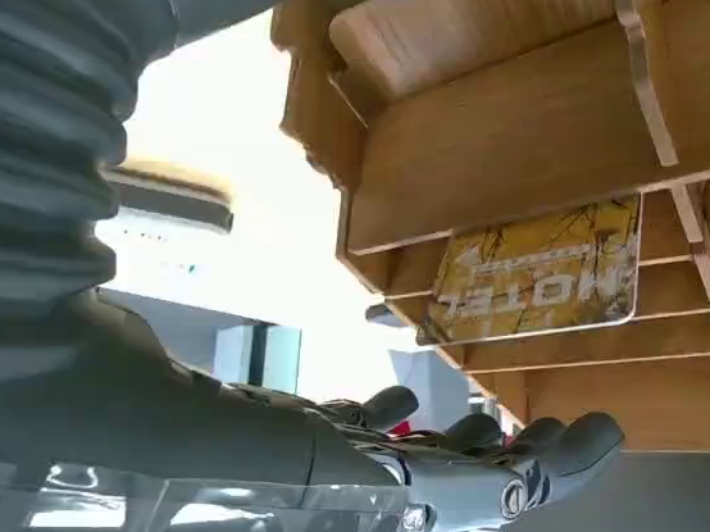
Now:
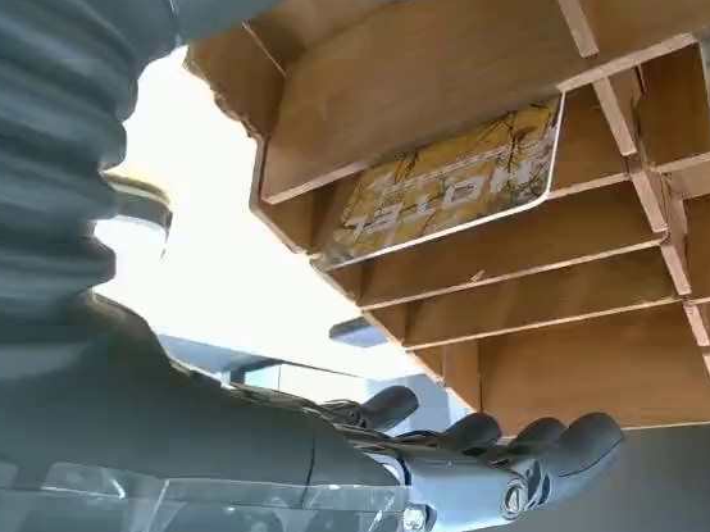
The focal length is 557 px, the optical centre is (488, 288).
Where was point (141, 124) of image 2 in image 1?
[214, 142]
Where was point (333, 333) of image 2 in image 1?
[370, 315]
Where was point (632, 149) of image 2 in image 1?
[699, 238]
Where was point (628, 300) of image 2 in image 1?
[678, 350]
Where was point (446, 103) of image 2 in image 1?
[530, 187]
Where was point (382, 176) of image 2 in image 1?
[468, 249]
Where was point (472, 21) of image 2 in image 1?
[554, 106]
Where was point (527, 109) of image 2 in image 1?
[607, 204]
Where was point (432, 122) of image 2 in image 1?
[516, 204]
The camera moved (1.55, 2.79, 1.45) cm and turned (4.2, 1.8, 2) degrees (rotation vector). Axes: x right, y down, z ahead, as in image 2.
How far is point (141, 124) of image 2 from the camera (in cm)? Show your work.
In image 1: (214, 142)
Lens distortion: small
With the camera's turn undone = (214, 142) rotated by (-4.2, -1.8, -2) degrees = (192, 193)
Disparity in y = 193 - 124 = 69 px
Pixels from centre = 193 - 288 = -95 px
Depth = (focal length · move down - pixels from centre · move ahead) / disparity = (557 · 2.79 - (-95) · 1.45) / 69 = (1554.03 - (-137.75)) / 69 = 1691.78 / 69 = 24.5 cm
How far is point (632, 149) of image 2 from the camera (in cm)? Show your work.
In image 1: (699, 238)
Lens distortion: small
With the camera's turn undone = (699, 238) rotated by (-4.2, -1.8, -2) degrees = (677, 272)
Disparity in y = 272 - 149 = 123 px
Pixels from centre = 272 - 288 = -16 px
Depth = (focal length · move down - pixels from centre · move ahead) / disparity = (557 · 2.79 - (-16) · 1.45) / 123 = (1554.03 - (-23.2)) / 123 = 1577.23 / 123 = 12.8 cm
